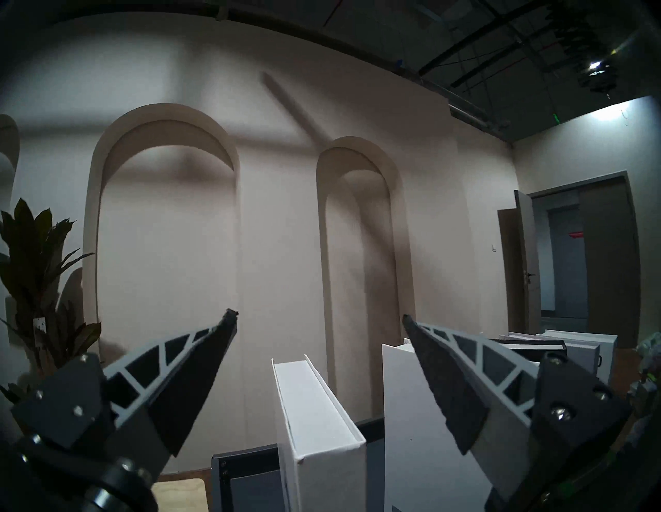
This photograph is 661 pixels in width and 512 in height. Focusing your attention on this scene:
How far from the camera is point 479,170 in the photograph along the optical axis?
2.955 meters

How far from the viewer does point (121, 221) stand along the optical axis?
4.216ft

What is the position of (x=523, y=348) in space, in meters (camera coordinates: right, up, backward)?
(0.226, -0.107, -0.251)

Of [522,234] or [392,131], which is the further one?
[522,234]

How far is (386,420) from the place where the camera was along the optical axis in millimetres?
300

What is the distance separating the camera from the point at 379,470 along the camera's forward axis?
0.389 meters

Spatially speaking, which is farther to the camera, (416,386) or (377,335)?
(377,335)

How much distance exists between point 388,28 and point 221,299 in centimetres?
453.0

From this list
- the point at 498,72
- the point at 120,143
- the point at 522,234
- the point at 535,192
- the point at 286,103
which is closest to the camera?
the point at 120,143

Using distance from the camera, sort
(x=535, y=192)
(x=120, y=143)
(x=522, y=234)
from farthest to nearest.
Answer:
(x=535, y=192)
(x=522, y=234)
(x=120, y=143)

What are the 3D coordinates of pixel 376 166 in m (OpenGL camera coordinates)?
(0.451, 0.763, -2.150)

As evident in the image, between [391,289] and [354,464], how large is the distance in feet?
6.688

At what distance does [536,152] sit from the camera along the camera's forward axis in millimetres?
3071

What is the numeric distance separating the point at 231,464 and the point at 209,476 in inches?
54.84

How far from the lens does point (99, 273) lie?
120.7 centimetres

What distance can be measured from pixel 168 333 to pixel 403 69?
288.9 cm

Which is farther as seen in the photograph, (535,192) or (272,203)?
(535,192)

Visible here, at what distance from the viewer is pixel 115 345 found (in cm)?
120.9

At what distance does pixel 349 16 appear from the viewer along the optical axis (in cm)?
313.5

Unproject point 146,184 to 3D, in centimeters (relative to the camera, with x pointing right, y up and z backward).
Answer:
(-104.7, 41.4, -136.3)

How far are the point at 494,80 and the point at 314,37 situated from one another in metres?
4.598

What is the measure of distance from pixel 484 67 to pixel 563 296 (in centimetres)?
449.4

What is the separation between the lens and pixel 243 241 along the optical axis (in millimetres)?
1403
